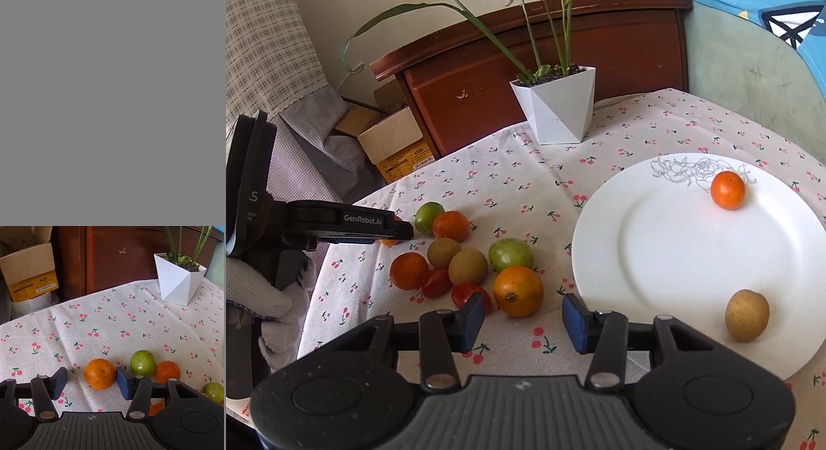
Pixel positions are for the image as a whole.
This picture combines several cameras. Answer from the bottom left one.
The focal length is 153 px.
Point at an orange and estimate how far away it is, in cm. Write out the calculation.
Pixel: (99, 373)
Edge pixels: (85, 367), (114, 381)
Size in the image = sqrt((114 - 85)**2 + (381 - 367)**2) = 32 px
Actual size ~ 3.3 cm
Distance from the camera = focal length * actual size / size in the image = 153 * 3.3 / 32 = 15.8 cm
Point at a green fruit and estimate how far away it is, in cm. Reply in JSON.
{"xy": [143, 363], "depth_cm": 15.2}
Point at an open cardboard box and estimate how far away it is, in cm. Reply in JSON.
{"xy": [27, 260], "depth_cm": 28.4}
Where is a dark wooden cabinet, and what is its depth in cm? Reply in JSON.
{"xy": [123, 249], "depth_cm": 22.9}
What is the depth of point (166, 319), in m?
0.24
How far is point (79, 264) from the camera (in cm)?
23.5
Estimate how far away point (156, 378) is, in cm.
15.2
